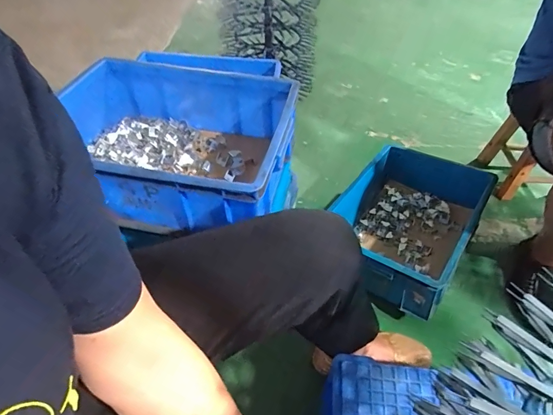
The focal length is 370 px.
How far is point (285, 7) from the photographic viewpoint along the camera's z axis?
1.166m

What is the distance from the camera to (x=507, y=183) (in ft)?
3.448

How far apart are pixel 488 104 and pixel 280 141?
3.591ft

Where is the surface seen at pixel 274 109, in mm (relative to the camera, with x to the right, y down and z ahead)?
(-3, -199, 746)

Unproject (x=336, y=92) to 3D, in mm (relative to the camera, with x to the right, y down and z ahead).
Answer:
(251, -485, 1532)

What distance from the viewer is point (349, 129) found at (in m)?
1.344

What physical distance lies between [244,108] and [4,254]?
24.54 inches

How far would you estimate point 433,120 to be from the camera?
4.417ft

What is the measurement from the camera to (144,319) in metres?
0.332

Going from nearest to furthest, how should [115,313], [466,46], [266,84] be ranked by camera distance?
1. [115,313]
2. [266,84]
3. [466,46]

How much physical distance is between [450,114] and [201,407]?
1.340 metres

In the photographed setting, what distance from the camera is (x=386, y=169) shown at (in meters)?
1.057

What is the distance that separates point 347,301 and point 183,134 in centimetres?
52.1

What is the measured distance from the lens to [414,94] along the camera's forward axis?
151.1 centimetres

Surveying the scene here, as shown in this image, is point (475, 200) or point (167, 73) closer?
point (167, 73)

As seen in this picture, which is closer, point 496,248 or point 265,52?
point 496,248

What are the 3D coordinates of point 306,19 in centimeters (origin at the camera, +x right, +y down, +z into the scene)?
(9.9, -62.2, 120.5)

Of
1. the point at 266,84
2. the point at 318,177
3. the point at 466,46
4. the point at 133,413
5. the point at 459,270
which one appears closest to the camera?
the point at 133,413

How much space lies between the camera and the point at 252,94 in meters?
0.750

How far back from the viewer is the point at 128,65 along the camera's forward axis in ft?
2.492

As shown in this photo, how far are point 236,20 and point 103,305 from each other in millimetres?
1161

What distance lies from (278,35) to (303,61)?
130 millimetres

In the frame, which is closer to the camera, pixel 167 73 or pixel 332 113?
pixel 167 73
